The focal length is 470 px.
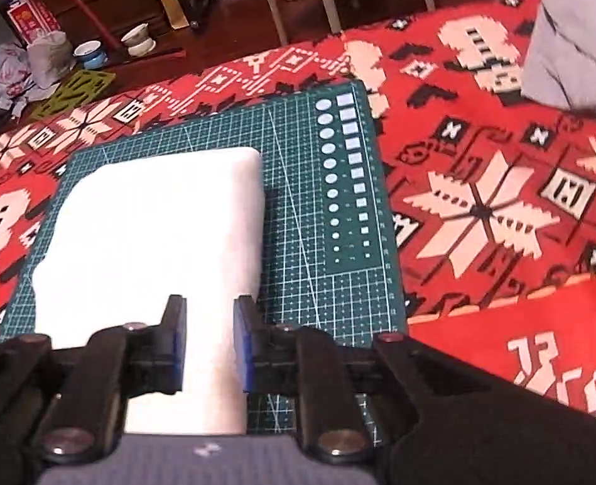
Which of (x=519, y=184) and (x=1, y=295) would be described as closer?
(x=519, y=184)

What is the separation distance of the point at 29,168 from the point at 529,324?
50.8 centimetres

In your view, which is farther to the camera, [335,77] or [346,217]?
[335,77]

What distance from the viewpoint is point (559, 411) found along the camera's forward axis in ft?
0.22

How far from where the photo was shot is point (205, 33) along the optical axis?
168.2cm

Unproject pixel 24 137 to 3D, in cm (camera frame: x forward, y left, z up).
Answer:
(51.4, 34.8, 13.2)

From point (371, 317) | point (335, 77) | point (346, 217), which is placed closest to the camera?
point (371, 317)

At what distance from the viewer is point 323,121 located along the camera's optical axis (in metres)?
0.37

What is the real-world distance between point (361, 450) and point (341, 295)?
0.22 m

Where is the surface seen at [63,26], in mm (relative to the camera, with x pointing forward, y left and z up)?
(1741, 1033, 972)

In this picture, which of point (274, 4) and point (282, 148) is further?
point (274, 4)

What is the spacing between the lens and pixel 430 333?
0.810 ft

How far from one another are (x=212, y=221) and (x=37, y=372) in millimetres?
199

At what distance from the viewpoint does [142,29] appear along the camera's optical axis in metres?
1.70

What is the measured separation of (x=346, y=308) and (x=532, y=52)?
0.28 metres

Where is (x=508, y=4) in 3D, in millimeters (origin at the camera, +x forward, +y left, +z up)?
(408, -233, 234)

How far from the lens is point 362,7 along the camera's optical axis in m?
1.48

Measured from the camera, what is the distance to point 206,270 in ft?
0.81

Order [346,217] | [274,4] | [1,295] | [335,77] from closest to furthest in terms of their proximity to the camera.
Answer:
[346,217] < [1,295] < [335,77] < [274,4]

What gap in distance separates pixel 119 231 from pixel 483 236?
0.737 ft

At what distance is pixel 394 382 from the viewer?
0.256 ft

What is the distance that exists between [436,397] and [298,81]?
397 mm

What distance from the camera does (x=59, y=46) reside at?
5.789ft
